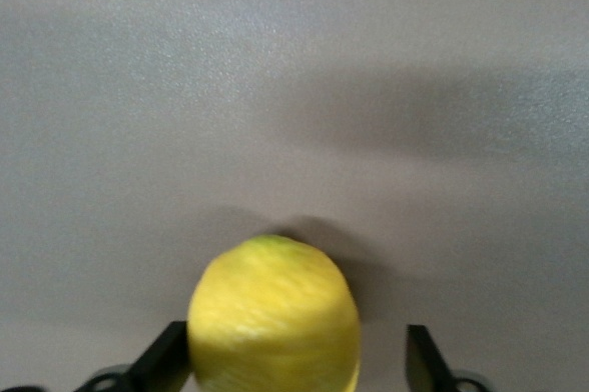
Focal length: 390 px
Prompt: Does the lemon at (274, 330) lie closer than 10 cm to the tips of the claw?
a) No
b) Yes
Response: b

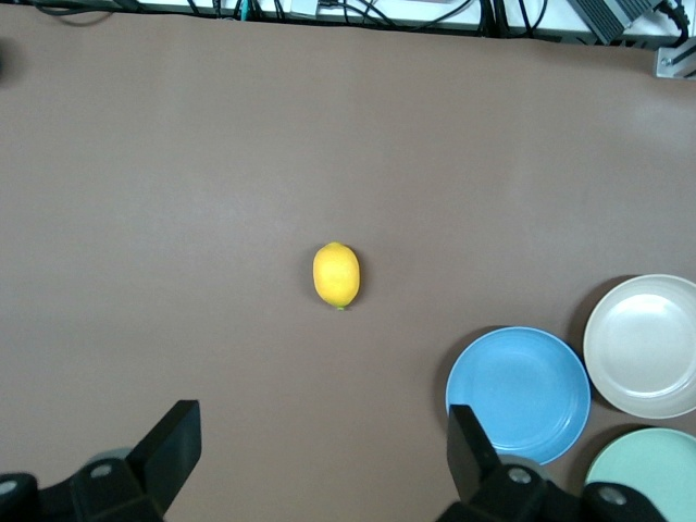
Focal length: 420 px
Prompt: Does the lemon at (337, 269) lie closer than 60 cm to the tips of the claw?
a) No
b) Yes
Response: b

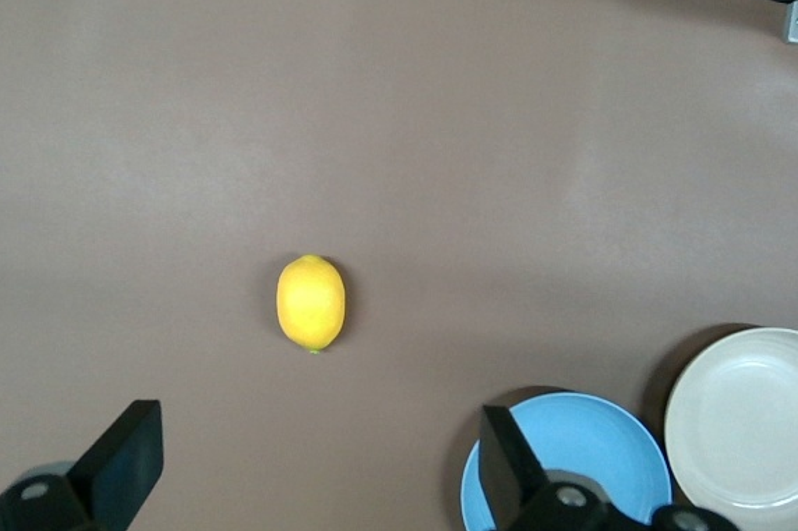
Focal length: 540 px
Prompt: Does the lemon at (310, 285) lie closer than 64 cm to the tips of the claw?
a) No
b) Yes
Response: b

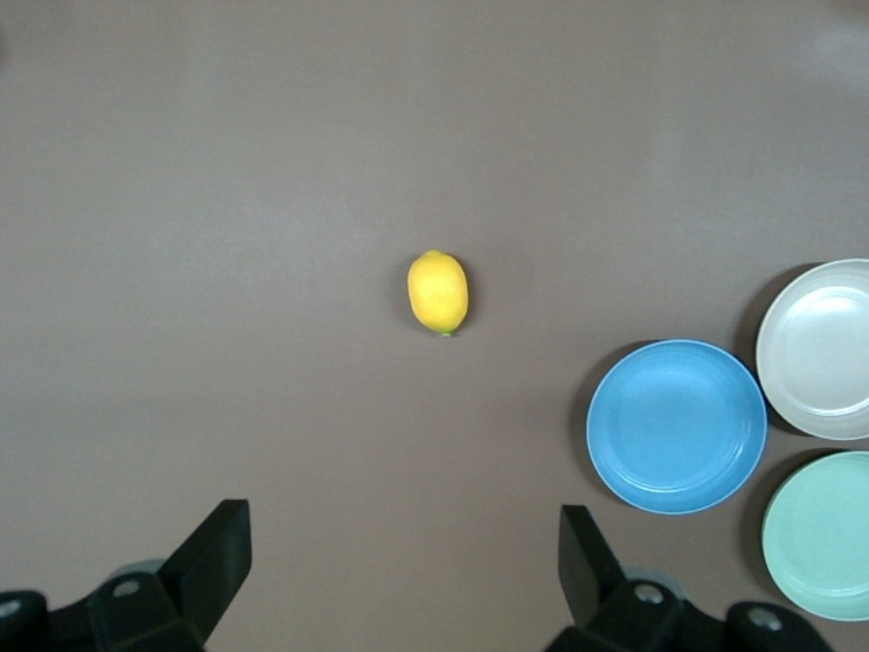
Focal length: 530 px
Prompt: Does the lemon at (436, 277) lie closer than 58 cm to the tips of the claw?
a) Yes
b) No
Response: a

